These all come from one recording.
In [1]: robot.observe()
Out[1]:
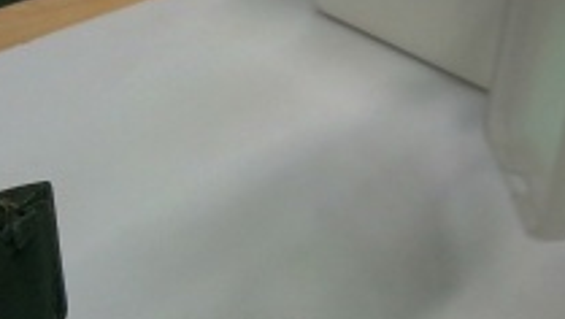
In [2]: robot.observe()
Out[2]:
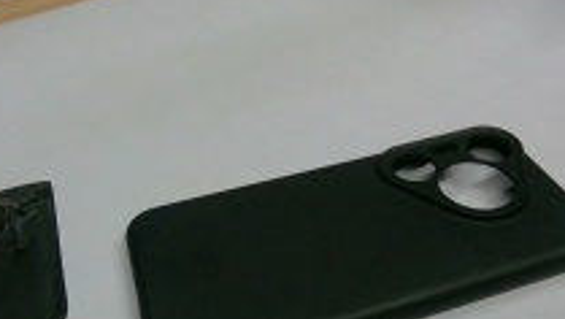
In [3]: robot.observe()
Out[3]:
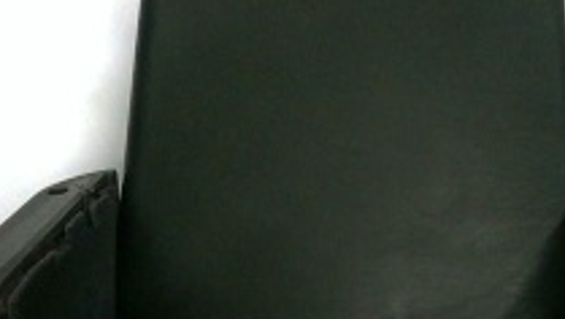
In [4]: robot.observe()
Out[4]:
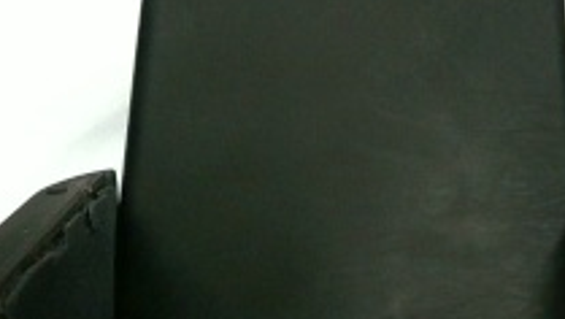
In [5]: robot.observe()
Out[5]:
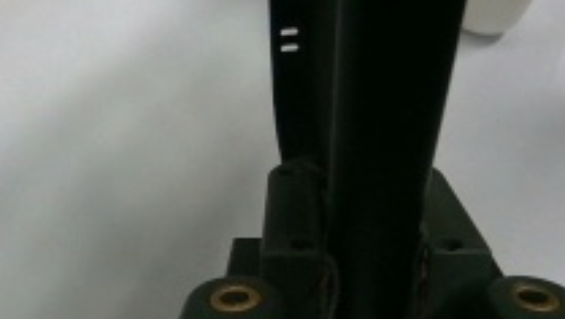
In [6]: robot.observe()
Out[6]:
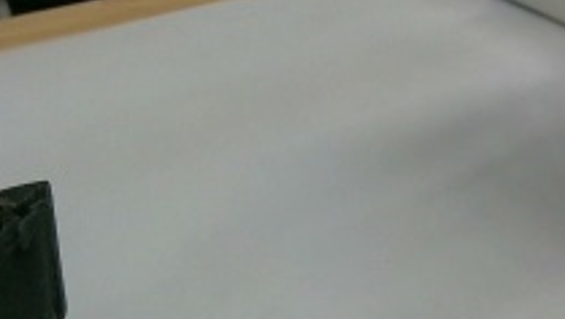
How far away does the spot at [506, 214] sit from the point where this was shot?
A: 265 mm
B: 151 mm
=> A: 265 mm
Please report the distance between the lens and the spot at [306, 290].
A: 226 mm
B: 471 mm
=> A: 226 mm
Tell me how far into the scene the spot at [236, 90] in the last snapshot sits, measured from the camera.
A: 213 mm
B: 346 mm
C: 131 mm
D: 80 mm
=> B: 346 mm
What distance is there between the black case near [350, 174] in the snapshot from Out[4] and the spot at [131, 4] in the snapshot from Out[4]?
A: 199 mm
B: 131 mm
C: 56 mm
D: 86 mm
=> A: 199 mm
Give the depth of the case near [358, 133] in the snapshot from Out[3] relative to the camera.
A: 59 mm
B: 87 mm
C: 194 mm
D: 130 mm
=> B: 87 mm
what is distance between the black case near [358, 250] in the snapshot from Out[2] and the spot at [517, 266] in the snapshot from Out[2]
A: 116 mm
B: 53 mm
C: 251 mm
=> B: 53 mm
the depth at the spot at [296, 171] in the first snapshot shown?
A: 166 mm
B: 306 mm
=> B: 306 mm
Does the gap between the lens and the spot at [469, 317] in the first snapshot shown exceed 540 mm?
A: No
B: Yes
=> A: No
